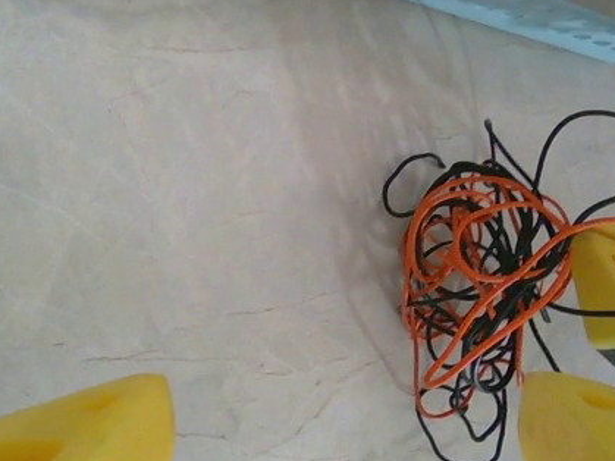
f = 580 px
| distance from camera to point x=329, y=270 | 9 in |
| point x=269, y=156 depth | 8 in |
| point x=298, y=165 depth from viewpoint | 8 in |
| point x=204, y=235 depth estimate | 8 in |
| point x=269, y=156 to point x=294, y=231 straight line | 1 in |
